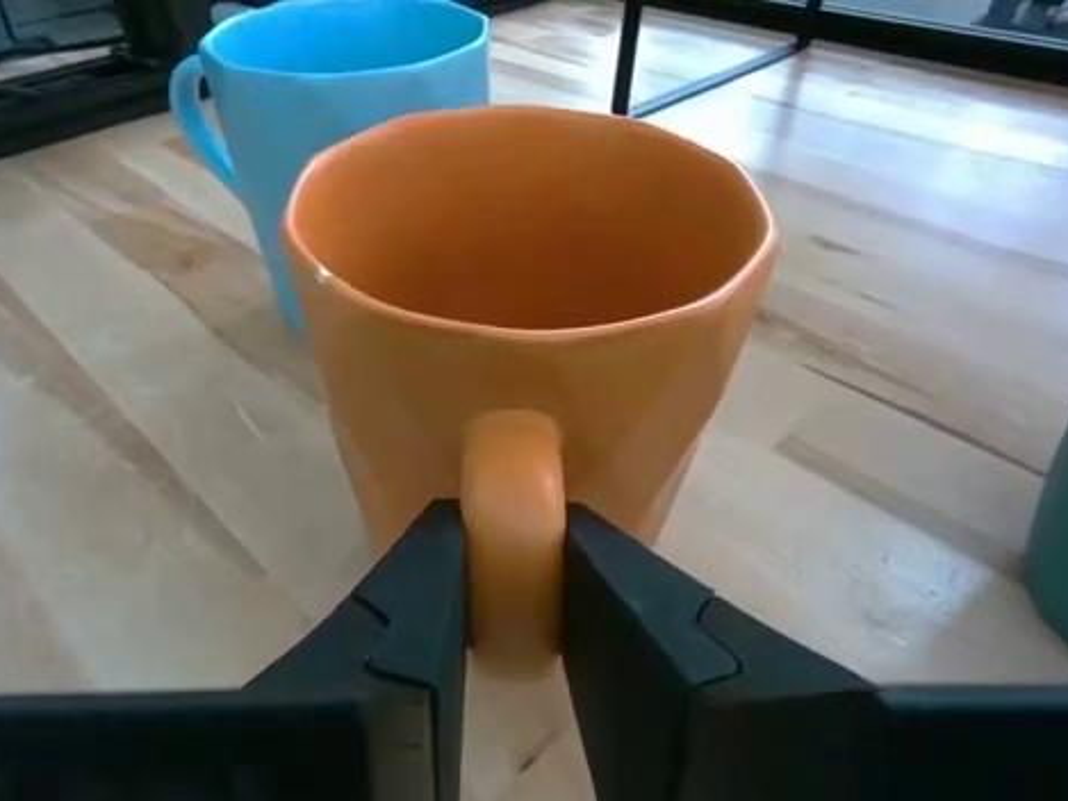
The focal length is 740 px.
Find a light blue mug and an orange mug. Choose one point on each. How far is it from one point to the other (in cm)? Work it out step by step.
Light blue mug: pixel (315, 44), depth ≈ 25.0 cm
Orange mug: pixel (534, 246), depth ≈ 16.8 cm
Difference in the image plane ≈ 10.9 cm
Depth difference = 25.0 - 16.8 = 8.2 cm
Distance = sqrt(difference in the image plane^2 + depth difference^2) = sqrt(10.9^2 + 8.2^2) = 13.6 cm
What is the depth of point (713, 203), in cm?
13.7
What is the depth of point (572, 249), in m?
0.164
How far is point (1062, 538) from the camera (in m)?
0.160
